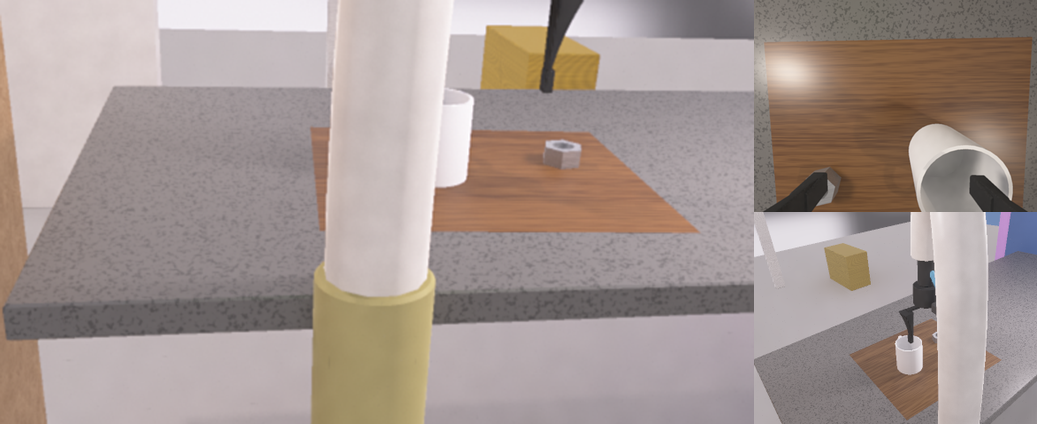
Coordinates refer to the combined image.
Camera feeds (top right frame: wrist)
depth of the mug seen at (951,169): 19.7 cm
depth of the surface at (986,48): 18.8 cm
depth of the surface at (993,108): 19.3 cm
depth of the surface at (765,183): 20.7 cm
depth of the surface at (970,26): 18.6 cm
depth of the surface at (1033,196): 20.2 cm
